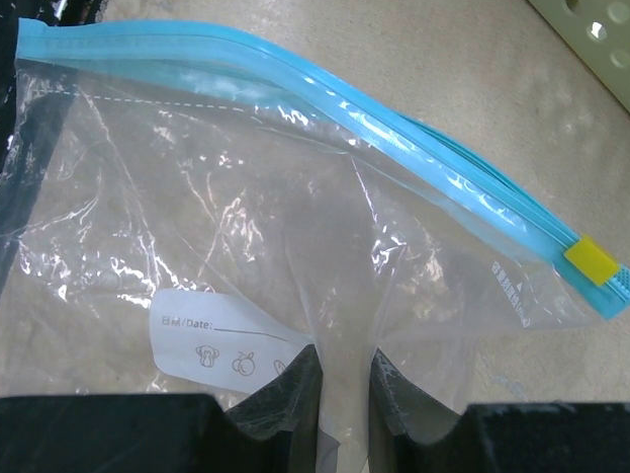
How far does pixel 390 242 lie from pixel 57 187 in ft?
0.505

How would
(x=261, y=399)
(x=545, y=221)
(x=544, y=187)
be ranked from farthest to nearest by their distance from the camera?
(x=544, y=187), (x=545, y=221), (x=261, y=399)

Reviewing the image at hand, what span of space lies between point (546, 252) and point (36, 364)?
0.719 feet

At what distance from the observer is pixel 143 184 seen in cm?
20.5

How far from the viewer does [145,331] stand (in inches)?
7.94

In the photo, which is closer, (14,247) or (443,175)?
(443,175)

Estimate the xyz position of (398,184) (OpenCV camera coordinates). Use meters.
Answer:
(0.037, -0.023, 0.193)

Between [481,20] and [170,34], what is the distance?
0.451 feet

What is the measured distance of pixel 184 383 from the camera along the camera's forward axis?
0.194 m

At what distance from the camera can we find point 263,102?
196 mm

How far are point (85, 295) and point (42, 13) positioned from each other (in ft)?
0.423

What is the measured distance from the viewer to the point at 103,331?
8.05 inches

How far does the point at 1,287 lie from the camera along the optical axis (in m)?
0.208

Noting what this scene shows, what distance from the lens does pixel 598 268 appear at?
0.417 feet

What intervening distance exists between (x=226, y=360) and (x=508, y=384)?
0.126 meters

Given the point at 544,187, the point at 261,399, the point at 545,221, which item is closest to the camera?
the point at 261,399

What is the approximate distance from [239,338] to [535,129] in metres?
0.163

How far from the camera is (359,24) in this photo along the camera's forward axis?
0.202 m

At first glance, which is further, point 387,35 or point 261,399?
point 387,35

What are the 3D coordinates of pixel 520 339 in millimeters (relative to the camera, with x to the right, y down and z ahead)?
(94, 47, 193)

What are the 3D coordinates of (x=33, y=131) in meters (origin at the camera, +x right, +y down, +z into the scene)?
(-0.127, -0.048, 0.209)

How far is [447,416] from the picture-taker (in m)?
0.079
